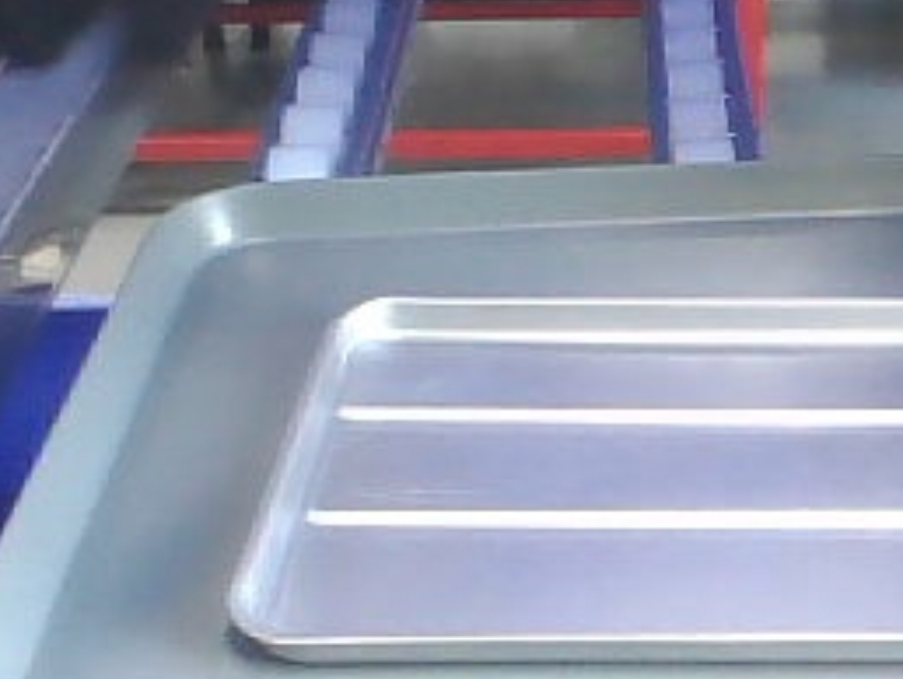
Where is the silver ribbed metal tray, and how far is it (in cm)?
(446, 477), 43.3 cm
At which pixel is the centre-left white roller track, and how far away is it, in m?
(334, 106), 0.674 m
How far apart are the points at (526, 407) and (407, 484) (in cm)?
4.5
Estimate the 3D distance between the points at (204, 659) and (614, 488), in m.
0.11
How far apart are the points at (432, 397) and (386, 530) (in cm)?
5.9
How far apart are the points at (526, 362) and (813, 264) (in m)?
0.10
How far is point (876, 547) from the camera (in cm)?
40.6
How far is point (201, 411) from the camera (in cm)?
47.1
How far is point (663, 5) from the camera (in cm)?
77.4
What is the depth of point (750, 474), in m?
0.43
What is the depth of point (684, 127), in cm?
66.2
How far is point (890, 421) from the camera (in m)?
0.45
